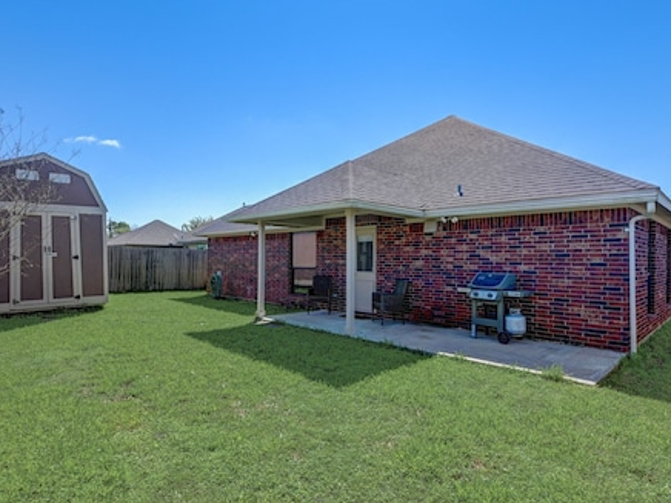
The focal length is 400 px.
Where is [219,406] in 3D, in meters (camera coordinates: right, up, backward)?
(-1.18, -1.58, -4.08)

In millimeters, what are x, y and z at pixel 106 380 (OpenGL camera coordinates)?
(-2786, -1582, -4910)

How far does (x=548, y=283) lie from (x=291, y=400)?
5059 millimetres

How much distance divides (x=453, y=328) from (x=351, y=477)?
18.9ft

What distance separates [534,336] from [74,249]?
1125cm

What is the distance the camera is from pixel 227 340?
715 cm

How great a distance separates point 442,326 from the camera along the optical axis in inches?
325

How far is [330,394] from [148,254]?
14886 mm

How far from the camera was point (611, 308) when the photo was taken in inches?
247

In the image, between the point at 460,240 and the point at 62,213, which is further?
the point at 62,213

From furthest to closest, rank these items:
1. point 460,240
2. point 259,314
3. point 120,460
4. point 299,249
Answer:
point 299,249, point 259,314, point 460,240, point 120,460

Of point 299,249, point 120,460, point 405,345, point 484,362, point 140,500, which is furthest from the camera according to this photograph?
point 299,249

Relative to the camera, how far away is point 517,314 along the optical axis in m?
6.83

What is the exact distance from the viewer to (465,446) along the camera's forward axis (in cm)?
322

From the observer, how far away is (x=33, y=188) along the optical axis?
10.1 m

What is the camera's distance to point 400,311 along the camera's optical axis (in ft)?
28.0

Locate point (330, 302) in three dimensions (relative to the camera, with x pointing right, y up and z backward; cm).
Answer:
(-14, -128, -1004)

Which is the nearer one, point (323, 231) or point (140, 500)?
point (140, 500)

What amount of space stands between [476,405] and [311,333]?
423cm

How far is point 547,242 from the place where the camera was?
274 inches

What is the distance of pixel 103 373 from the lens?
5.24 m

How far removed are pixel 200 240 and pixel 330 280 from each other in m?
11.0

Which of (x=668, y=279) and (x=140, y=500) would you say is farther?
(x=668, y=279)
